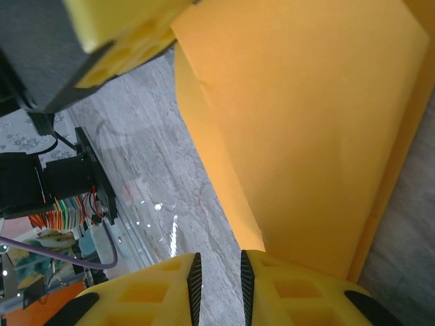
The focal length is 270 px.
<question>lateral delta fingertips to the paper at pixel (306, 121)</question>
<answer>right 2 centimetres</answer>
